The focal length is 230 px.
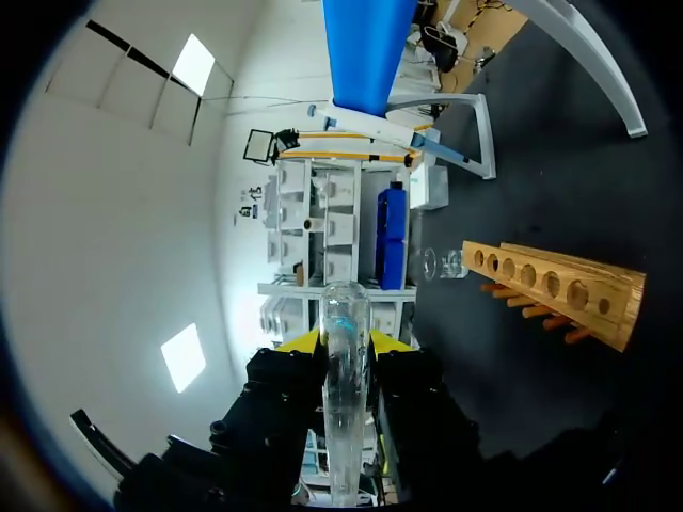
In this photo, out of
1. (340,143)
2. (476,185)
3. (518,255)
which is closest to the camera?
(518,255)

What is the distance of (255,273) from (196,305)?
814mm

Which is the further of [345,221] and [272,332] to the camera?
[272,332]

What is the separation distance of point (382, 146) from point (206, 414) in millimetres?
3811

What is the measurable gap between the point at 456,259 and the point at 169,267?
2.246 m

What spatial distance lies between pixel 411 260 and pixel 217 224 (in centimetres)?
225.3

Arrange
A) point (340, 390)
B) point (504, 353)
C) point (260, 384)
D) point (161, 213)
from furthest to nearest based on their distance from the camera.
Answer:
point (161, 213) → point (504, 353) → point (340, 390) → point (260, 384)

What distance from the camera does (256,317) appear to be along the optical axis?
100.27 inches

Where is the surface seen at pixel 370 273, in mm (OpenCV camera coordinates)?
(274, 273, 2468)

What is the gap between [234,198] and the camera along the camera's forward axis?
2365mm

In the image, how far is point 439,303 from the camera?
54.7 cm

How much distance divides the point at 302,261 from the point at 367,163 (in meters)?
1.204

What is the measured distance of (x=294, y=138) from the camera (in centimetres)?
187.4

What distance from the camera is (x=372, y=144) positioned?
7.224 ft

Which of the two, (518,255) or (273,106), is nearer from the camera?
(518,255)

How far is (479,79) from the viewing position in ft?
0.912

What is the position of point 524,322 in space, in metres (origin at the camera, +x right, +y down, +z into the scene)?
(0.245, 0.101, 0.224)

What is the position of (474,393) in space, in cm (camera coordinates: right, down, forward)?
(24.1, 27.0, 30.6)

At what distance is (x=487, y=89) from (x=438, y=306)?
525mm

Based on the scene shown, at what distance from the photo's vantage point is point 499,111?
0.824 feet

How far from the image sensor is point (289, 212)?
1889 millimetres

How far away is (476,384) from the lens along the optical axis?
308 mm

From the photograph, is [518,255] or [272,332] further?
[272,332]
